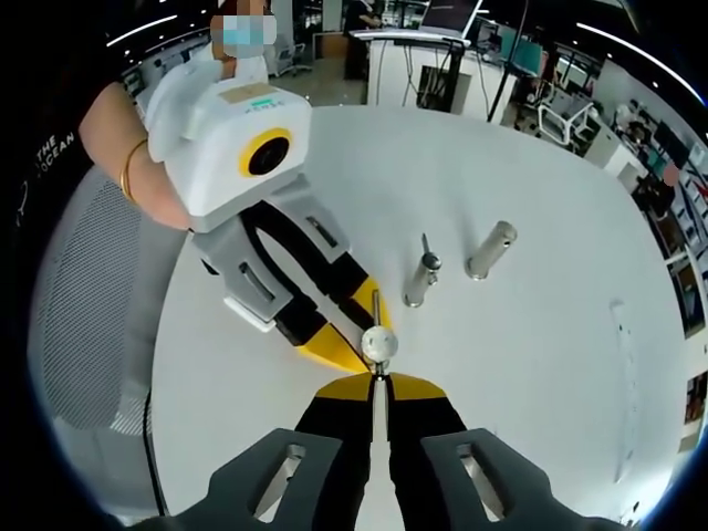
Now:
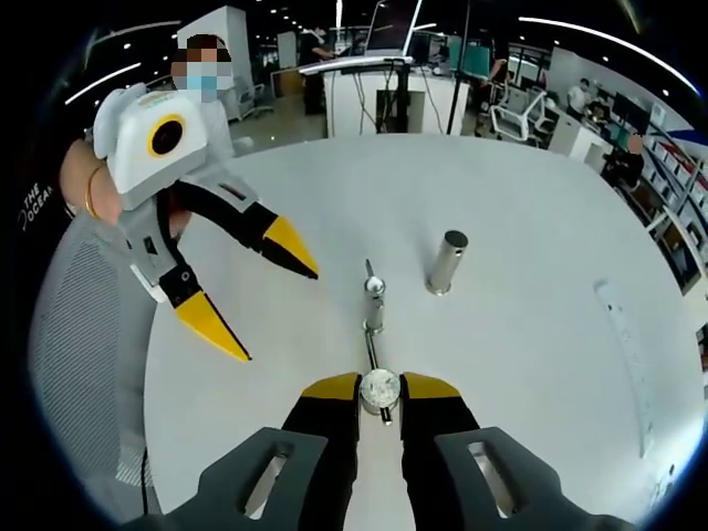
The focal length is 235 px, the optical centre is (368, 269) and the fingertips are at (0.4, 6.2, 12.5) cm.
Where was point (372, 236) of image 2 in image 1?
[415, 208]
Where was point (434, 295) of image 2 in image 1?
[471, 279]
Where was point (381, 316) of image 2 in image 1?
[423, 291]
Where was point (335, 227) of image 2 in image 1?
[380, 194]
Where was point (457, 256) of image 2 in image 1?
[504, 246]
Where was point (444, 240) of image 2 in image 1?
[494, 229]
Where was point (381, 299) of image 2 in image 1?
[435, 275]
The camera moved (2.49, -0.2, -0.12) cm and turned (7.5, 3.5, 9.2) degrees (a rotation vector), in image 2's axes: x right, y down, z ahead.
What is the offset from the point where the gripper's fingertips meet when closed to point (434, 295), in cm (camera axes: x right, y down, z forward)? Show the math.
Match in image 1: (471, 279)
Lens distortion: too large to triangulate
Depth ~ 21.1 cm
Right of the camera ~ 6.1 cm
Down from the camera ~ 2.4 cm
Offset = (right, down, depth) - fingertips = (6.1, 2.4, 21.1) - (0.4, 6.2, 12.5) = (5.7, -3.8, 8.6) cm
Would closing now pinch that exact spot? no
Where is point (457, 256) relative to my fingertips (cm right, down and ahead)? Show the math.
Match in image 1: (504, 246)
Lens distortion: too large to triangulate
Depth ~ 16.8 cm
Right of the camera ~ 6.7 cm
Down from the camera ~ -1.0 cm
Offset = (right, down, depth) - fingertips = (6.7, -1.0, 16.8) - (0.4, 6.2, 12.5) = (6.3, -7.2, 4.3) cm
Would closing now pinch that exact spot? no
